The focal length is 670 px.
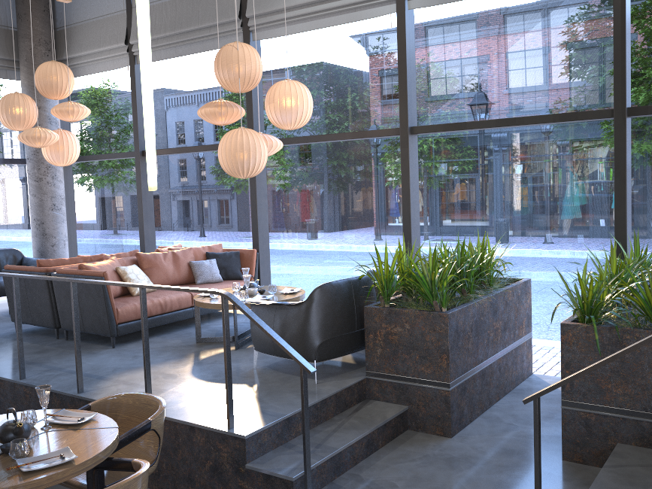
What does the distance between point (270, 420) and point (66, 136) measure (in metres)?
5.79

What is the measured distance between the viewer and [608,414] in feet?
13.5

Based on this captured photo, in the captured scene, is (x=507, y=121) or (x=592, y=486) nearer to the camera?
(x=592, y=486)

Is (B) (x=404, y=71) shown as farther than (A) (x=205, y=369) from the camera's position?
Yes

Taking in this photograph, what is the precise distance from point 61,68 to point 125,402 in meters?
5.54

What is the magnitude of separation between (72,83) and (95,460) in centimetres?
638

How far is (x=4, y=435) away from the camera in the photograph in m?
3.37

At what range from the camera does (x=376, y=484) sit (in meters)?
4.08

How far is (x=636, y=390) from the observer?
13.2ft

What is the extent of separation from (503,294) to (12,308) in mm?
5134

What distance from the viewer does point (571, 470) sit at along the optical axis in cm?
416

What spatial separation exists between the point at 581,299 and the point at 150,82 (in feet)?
10.2

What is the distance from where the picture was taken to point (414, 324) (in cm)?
484

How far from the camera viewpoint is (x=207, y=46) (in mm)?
8260

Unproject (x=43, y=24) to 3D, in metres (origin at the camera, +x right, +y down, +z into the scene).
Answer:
(-4.06, -3.17, 9.62)

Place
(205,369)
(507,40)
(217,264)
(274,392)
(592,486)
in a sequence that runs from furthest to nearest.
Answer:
(507,40) → (217,264) → (205,369) → (274,392) → (592,486)

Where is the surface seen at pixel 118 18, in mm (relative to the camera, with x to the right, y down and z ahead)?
(-2840, -3094, 9127)

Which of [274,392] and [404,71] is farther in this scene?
[404,71]

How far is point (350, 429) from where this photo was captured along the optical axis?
4.52 meters

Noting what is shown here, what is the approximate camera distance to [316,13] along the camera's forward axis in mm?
7259

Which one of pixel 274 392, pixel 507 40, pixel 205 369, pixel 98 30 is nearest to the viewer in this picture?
pixel 274 392

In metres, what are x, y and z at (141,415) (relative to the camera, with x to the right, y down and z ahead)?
(-1.14, 1.06, 4.16)

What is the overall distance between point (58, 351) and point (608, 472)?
4873mm
